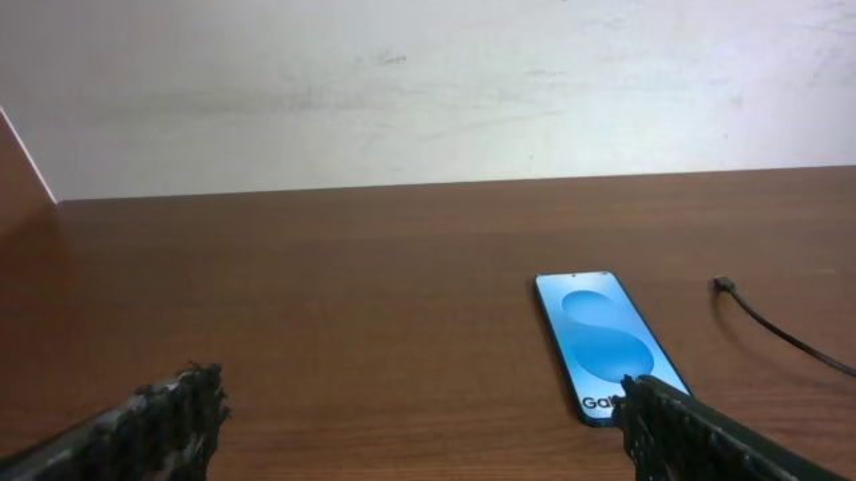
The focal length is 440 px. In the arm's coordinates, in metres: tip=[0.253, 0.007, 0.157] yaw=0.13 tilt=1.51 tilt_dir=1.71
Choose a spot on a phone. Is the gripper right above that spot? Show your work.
Phone: pixel (607, 345)
Going straight down, the gripper lands: below the image
Gap right in the image ≈ 0.125 m
Gap up in the image ≈ 0.177 m
Image right, in the arm's axes = (cos(yaw), sin(yaw)) = (cos(0.13), sin(0.13)) = (0.992, 0.130)
Image up, in the arm's axes = (-sin(yaw), cos(yaw)) = (-0.130, 0.992)
Move = gap right * image right + gap up * image up = 0.125 * (0.992, 0.130) + 0.177 * (-0.130, 0.992) = (0.101, 0.192) m
Goal = tip + move = (0.253, 0.007) + (0.101, 0.192) = (0.354, 0.199) m
Length of the move = sqrt(0.101^2 + 0.192^2) = 0.217 m
Lined up (within 0.02 m)? 0.217 >= 0.02, so no
